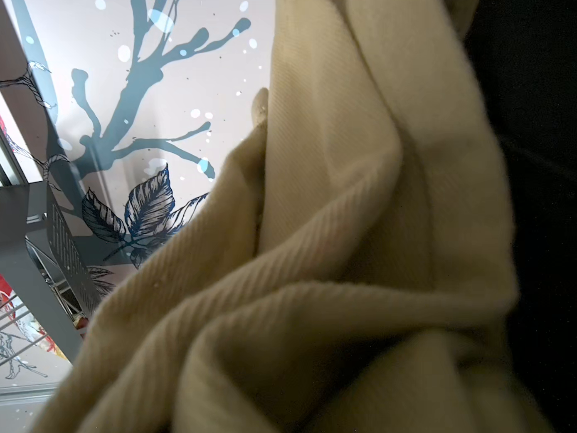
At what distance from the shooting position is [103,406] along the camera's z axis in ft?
0.187

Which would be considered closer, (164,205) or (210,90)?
(210,90)

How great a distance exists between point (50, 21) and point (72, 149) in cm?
16.6

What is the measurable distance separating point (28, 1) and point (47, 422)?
43.8cm

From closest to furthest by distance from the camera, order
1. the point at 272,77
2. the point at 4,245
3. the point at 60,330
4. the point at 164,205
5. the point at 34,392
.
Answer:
the point at 272,77
the point at 4,245
the point at 60,330
the point at 164,205
the point at 34,392

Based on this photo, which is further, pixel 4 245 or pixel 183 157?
pixel 183 157

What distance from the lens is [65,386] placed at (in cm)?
6.3

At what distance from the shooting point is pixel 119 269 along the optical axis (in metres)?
0.605

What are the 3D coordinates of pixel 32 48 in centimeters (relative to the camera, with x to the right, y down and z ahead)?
(-32.3, -19.7, 32.3)

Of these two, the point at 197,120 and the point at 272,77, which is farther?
the point at 197,120

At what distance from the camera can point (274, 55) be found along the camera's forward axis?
4.55 inches

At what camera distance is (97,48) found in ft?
1.121

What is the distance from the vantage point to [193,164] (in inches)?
18.77

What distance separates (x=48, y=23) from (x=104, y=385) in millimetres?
432

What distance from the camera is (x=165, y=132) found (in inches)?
16.99

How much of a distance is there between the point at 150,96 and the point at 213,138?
10.8 centimetres

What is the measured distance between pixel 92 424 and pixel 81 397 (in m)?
0.012

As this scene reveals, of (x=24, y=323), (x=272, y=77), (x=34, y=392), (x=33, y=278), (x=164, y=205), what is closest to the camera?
(x=272, y=77)

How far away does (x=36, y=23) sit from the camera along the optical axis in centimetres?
31.0

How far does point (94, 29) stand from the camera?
12.98 inches

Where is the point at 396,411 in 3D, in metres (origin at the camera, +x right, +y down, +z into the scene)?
(0.024, 0.041, 0.066)

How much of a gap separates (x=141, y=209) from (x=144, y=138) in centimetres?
14.3

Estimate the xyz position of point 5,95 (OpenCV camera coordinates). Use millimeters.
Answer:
(-386, -154, 345)
